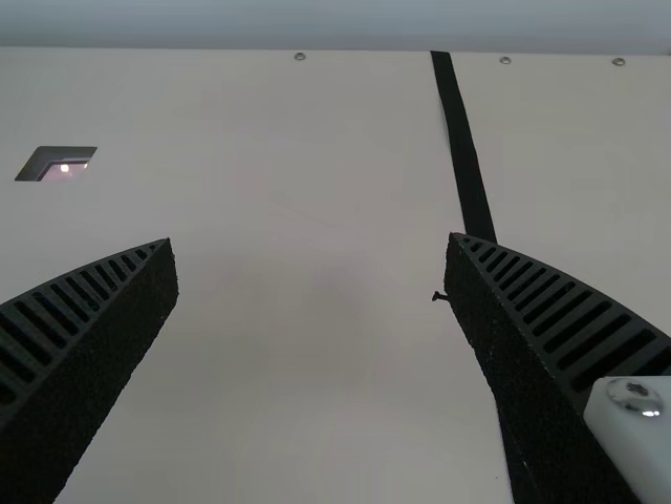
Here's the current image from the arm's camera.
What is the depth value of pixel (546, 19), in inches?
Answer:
The depth is 21 inches.
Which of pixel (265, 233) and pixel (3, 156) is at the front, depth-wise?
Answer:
Pixel (265, 233) sits closer.
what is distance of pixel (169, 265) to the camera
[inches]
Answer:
About 5 inches from the camera.
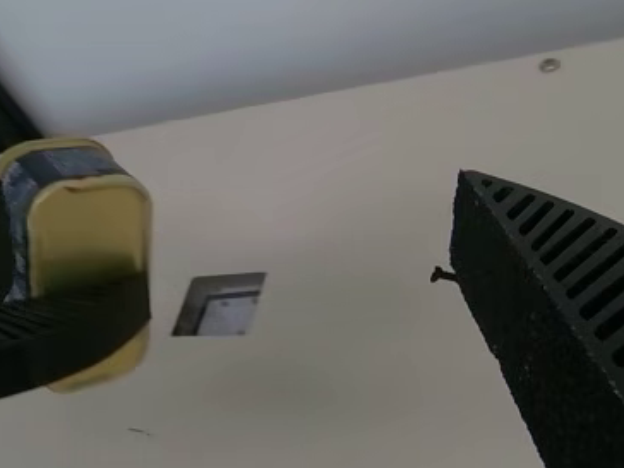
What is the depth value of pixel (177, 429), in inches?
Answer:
The depth is 16 inches.
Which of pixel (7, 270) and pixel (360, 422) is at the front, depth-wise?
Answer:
Pixel (7, 270) sits closer.
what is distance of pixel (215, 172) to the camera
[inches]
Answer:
About 22 inches from the camera.
